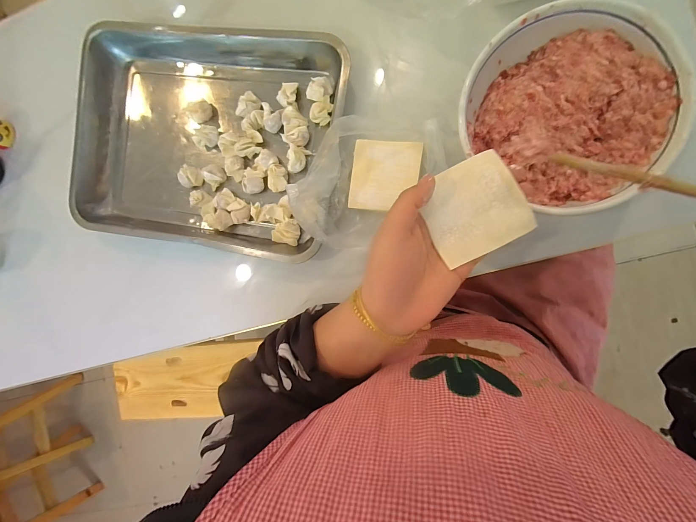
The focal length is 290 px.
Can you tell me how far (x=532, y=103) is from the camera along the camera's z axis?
290 millimetres

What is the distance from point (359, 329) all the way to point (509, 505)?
0.143 meters

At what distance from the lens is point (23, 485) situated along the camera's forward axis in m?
0.972

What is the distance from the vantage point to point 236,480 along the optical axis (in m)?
0.178

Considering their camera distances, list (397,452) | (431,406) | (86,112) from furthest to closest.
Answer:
(86,112) > (431,406) > (397,452)

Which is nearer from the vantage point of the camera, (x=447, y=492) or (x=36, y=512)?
(x=447, y=492)

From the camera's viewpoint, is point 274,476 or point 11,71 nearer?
point 274,476

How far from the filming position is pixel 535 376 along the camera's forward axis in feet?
0.807

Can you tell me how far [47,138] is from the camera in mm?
442

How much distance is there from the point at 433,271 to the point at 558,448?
0.442 feet

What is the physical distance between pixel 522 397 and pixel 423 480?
4.17 inches

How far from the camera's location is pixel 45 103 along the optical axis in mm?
433

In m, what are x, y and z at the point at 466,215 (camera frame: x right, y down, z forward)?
(0.100, -0.039, 0.248)

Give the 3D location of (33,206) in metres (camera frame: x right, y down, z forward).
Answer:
(-0.506, -0.087, 0.472)

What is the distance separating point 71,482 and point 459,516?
196.4 cm

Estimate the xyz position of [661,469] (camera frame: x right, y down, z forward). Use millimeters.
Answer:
(187, 124, 175)

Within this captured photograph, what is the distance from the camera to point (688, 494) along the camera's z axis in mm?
163

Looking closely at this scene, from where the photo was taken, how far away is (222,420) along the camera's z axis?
0.271 metres

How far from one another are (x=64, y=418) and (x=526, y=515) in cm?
162.9

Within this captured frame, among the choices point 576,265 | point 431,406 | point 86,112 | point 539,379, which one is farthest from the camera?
point 576,265

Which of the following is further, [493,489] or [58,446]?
[58,446]

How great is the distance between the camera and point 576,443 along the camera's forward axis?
0.188 metres

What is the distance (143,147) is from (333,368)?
437 millimetres
